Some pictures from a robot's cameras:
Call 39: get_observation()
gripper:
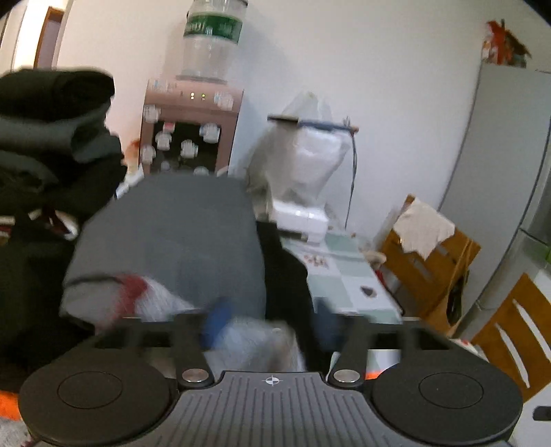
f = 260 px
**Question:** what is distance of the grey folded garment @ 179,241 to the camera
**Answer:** ~20.8 centimeters

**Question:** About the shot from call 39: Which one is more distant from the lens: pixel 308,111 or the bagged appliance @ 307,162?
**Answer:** pixel 308,111

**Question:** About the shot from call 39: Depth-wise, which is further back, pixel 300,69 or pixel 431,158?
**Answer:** pixel 431,158

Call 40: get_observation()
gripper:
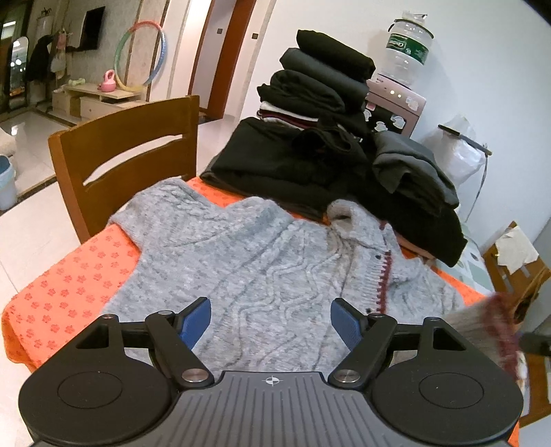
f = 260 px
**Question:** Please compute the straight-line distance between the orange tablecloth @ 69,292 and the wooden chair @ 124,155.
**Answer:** ~34.8 centimeters

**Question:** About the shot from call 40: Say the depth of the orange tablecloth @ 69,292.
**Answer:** ~22.7 centimeters

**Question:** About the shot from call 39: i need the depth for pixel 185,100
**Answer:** ~59.1 centimeters

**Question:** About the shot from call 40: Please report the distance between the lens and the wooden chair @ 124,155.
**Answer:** ~46.6 centimeters

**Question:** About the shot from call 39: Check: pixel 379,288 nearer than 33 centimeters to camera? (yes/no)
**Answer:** no

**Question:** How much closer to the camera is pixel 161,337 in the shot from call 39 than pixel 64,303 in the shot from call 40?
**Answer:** 13.4 centimeters

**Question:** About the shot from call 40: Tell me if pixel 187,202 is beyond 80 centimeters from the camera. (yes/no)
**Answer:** no

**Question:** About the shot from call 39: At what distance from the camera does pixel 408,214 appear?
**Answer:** ~99.7 centimeters

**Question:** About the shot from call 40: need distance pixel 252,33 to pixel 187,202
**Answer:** ~358.2 centimeters

